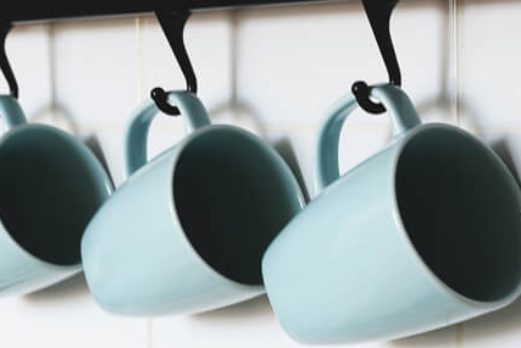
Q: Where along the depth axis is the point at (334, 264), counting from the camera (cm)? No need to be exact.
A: 88 cm.
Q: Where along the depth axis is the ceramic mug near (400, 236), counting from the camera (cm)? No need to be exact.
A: 86 cm.
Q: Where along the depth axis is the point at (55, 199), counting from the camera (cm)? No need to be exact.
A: 105 cm.
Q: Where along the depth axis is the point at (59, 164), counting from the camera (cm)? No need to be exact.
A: 104 cm.
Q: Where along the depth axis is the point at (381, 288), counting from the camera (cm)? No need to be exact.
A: 87 cm.
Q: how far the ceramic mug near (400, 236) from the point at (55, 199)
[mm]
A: 240 mm.
